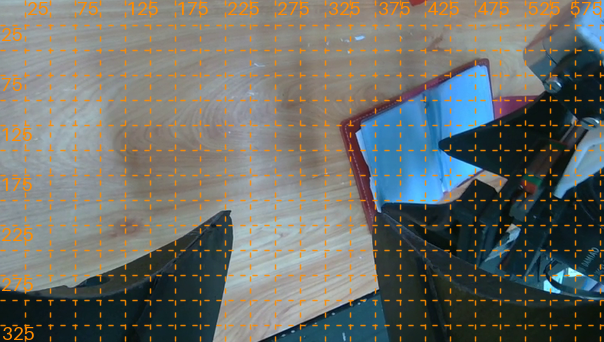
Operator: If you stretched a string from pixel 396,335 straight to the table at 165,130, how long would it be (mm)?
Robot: 161
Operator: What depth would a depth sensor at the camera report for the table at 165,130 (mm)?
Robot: 194
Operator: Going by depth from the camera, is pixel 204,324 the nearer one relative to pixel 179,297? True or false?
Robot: false
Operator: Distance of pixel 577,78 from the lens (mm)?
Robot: 113
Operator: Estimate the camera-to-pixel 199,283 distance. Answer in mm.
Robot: 100
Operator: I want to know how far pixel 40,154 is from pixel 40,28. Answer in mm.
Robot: 61
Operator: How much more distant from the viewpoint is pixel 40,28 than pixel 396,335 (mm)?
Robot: 54
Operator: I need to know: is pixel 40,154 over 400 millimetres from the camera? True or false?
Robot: false
